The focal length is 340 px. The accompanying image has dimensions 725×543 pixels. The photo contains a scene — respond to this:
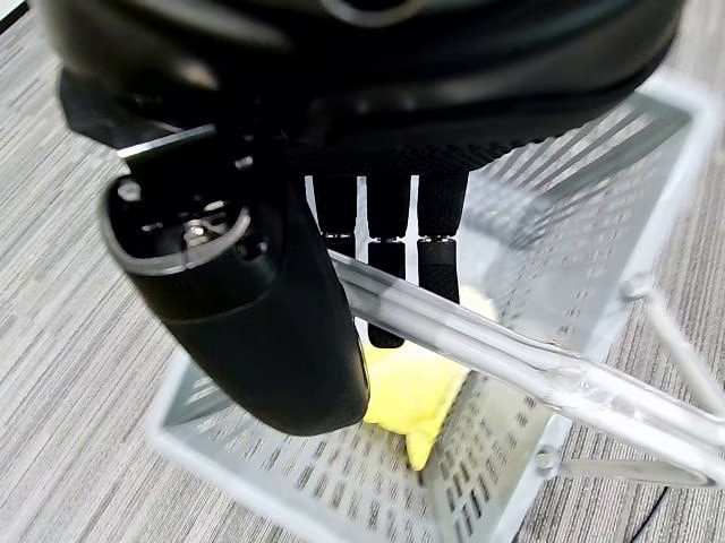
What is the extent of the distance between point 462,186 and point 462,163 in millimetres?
37

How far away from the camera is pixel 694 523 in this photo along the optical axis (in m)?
0.46

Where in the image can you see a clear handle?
(534,368)

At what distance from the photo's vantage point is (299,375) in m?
0.07

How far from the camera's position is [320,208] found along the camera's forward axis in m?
0.12

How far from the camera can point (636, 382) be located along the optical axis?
0.328 feet

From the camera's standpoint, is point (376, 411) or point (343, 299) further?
point (376, 411)

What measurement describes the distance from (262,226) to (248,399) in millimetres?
37

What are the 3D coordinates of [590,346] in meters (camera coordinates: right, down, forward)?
(0.142, 0.040, 0.211)

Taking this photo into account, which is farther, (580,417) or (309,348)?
(580,417)

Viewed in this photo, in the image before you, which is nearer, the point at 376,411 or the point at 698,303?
the point at 376,411

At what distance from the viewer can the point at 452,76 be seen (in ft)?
0.16

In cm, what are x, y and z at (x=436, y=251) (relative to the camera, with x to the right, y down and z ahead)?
(2.8, -1.1, 12.6)

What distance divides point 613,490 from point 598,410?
0.56 metres

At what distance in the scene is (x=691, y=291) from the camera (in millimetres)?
578

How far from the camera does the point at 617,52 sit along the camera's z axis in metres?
0.05

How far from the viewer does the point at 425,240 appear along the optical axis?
128 millimetres
